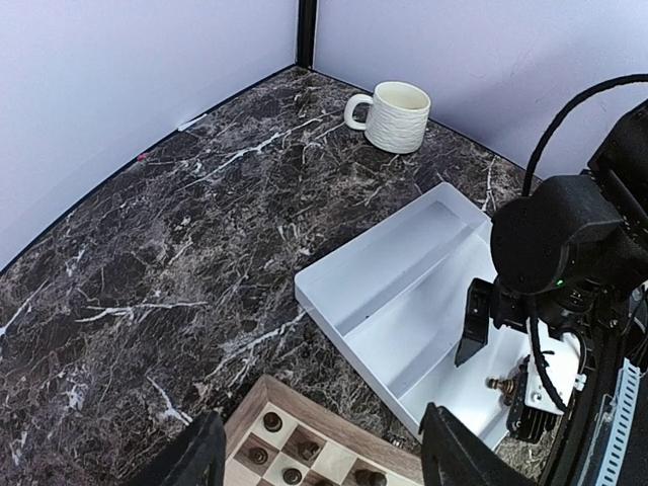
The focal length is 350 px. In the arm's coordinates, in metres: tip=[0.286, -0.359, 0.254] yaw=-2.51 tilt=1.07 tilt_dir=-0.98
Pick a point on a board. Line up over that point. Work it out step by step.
Board: at (347, 455)
Going straight down, the gripper lands at: (304, 457)
Offset right in the image ≈ 0.038 m
Offset up in the image ≈ 0.001 m
Image right, in the arm's axes = (cos(yaw), sin(yaw)) = (cos(-2.51), sin(-2.51)) = (-0.807, -0.590)
Image up, in the arm's axes = (-sin(yaw), cos(yaw)) = (0.590, -0.807)
Move = offset right × image right + offset up × image up = 0.038 × (-0.807, -0.590) + 0.001 × (0.590, -0.807) = (-0.030, -0.023) m
New position = tip + move = (0.286, -0.359) + (-0.030, -0.023) = (0.256, -0.382) m
Length of the move = √((-0.030)² + (-0.023)²) = 0.038 m
Lined up before the move (within 0.02 m)? 0.038 ≥ 0.02, so no
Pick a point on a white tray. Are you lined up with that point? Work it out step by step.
White tray: at (386, 296)
Going straight down, the gripper lands at: (304, 457)
Offset right in the image ≈ 0.091 m
Offset up in the image ≈ 0.175 m
Image right, in the arm's axes = (cos(yaw), sin(yaw)) = (cos(-2.51), sin(-2.51)) = (-0.807, -0.590)
Image up, in the arm's axes = (-sin(yaw), cos(yaw)) = (0.590, -0.807)
Move = offset right × image right + offset up × image up = 0.091 × (-0.807, -0.590) + 0.175 × (0.590, -0.807) = (0.030, -0.195) m
New position = tip + move = (0.286, -0.359) + (0.030, -0.195) = (0.316, -0.554) m
Length of the move = √(0.030² + (-0.195)²) = 0.197 m
Lined up (within 0.02 m)? 0.197 ≥ 0.02, so no
